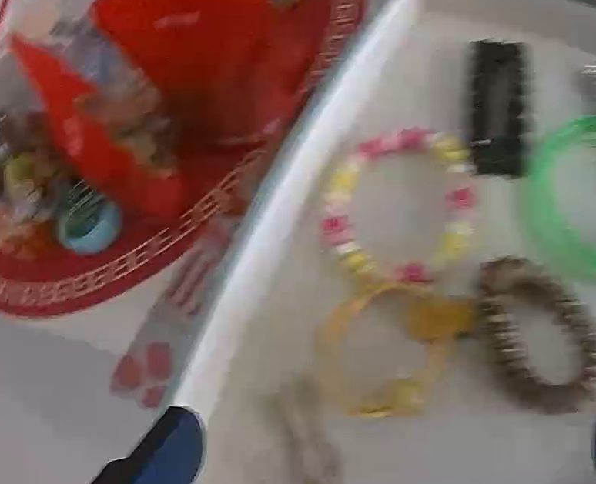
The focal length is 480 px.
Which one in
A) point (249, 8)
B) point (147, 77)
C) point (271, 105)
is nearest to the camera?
point (249, 8)

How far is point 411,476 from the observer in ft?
0.494

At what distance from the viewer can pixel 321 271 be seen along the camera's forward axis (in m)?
0.191

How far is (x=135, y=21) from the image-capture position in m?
0.360

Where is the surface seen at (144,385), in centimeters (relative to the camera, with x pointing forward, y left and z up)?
(18.0, 6.4, -5.6)

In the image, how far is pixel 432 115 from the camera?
0.208 metres

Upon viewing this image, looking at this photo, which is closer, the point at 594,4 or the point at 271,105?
the point at 594,4

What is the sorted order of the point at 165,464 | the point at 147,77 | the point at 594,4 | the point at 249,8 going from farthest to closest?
the point at 147,77 → the point at 249,8 → the point at 594,4 → the point at 165,464

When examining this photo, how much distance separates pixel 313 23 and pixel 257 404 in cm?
49.3

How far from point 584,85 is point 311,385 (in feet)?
0.615

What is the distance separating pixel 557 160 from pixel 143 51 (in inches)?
13.77

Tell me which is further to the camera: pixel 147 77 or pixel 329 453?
pixel 147 77

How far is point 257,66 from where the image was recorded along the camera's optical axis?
40.0 centimetres

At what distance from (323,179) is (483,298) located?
8.8 cm

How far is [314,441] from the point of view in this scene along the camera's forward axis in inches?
6.54

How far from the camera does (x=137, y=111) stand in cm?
44.5

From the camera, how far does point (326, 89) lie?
0.194 metres

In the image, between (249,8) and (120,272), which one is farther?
(120,272)

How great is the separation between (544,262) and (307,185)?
103 millimetres

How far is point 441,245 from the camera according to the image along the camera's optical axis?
0.177 metres

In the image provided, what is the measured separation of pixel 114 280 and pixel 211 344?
13.89 inches

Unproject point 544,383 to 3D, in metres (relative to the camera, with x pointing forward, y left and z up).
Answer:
(0.143, -0.084, -0.049)

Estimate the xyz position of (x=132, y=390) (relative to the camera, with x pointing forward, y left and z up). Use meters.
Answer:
(0.179, 0.069, -0.058)
